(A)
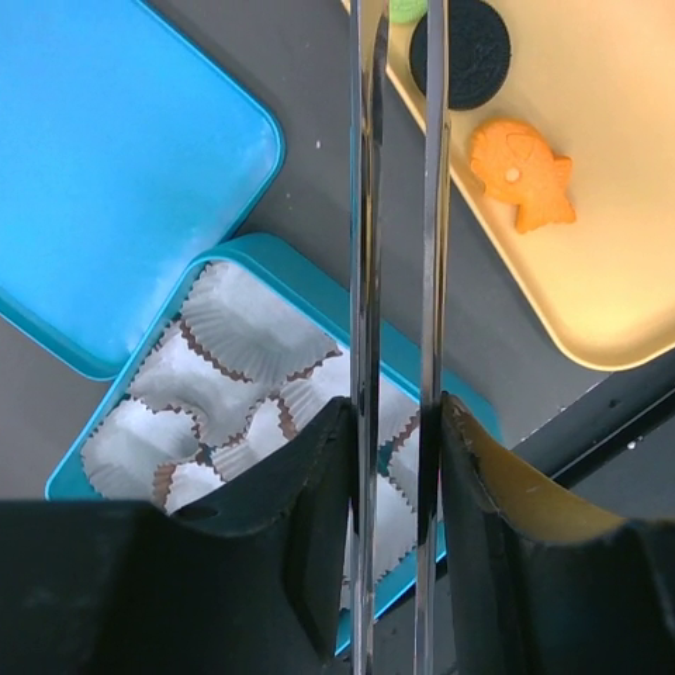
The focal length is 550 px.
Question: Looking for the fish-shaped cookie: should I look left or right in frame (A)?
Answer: right

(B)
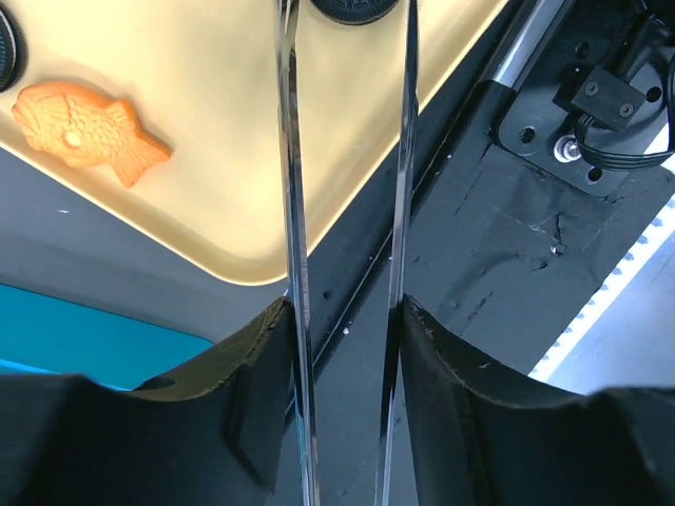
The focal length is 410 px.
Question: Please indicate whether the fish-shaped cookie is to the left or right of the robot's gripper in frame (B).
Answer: left

